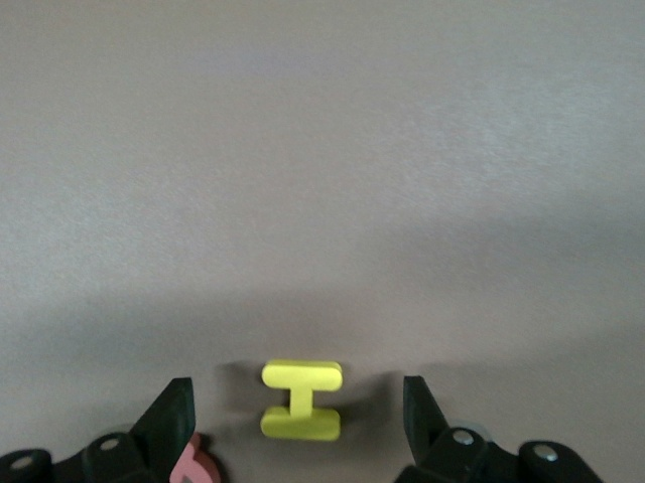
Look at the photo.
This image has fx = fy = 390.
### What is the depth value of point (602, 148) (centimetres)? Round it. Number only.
16

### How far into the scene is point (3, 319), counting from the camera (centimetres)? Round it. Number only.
17

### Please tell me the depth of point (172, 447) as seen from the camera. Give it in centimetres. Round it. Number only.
13

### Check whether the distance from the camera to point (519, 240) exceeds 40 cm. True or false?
False.

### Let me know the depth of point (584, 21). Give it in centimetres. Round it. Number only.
16

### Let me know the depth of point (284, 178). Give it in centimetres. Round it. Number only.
16

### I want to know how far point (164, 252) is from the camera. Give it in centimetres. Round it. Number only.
17

